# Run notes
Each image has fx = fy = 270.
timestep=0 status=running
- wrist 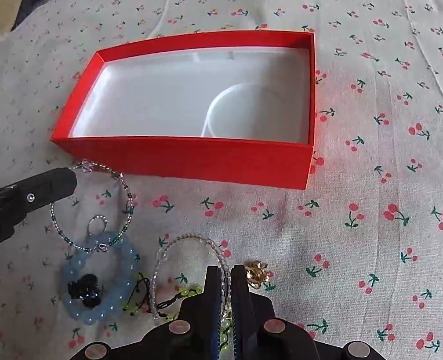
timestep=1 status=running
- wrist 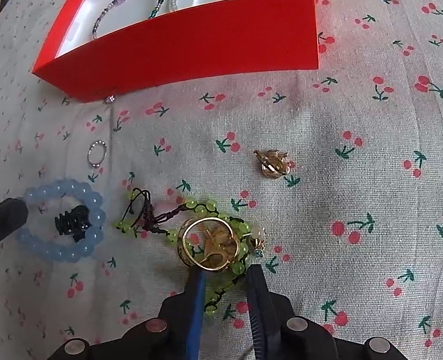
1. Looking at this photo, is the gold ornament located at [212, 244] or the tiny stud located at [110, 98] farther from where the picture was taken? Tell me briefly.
I'd go with the tiny stud.
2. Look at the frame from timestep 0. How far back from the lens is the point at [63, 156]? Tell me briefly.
Around 22.9 cm.
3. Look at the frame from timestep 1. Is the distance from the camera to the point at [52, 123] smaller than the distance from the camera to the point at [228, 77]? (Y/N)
N
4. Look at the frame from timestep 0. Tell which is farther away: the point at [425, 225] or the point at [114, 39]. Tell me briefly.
The point at [114, 39].
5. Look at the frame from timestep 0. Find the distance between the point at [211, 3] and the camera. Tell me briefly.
It's roughly 27.3 cm from the lens.
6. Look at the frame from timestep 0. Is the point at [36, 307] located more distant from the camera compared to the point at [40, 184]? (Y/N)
Y
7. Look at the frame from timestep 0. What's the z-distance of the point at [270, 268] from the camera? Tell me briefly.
15.3 cm, roughly.
